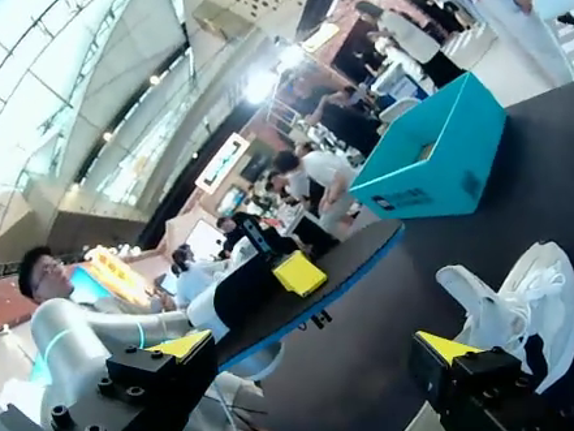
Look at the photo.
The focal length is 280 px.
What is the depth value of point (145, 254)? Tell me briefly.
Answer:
Somewhere near 6.48 m.
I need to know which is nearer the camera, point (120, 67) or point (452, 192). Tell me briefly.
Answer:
Point (452, 192) is in front.
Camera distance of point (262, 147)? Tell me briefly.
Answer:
Looks like 6.58 m.
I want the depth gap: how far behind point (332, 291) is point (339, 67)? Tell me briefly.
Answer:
Just about 5.52 m.
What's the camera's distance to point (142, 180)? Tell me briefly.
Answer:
Somewhere near 6.24 m.
